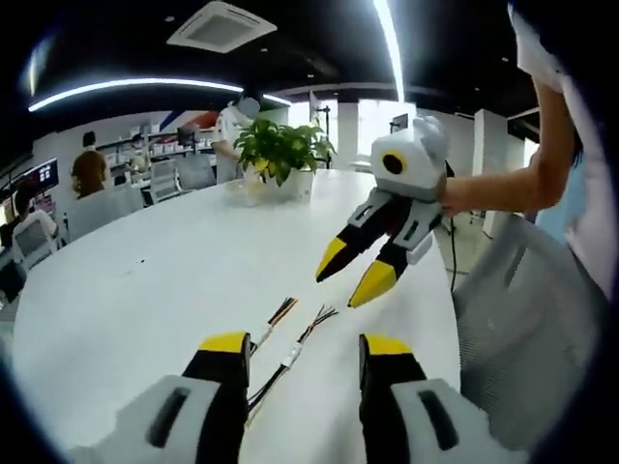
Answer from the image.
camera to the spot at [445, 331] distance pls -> 208mm
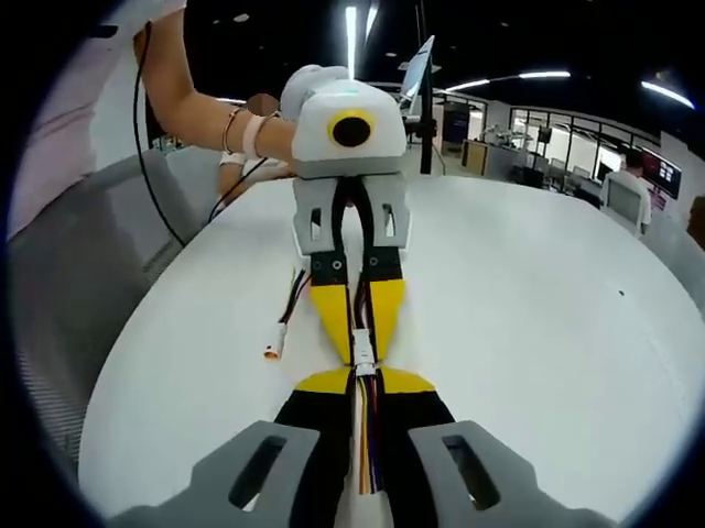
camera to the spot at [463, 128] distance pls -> 4406mm
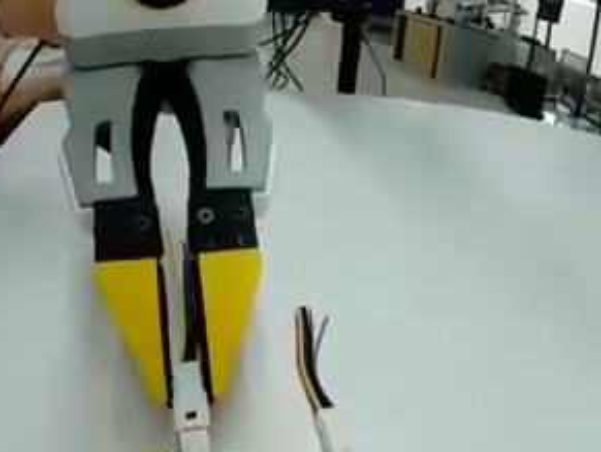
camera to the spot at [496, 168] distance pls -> 449mm
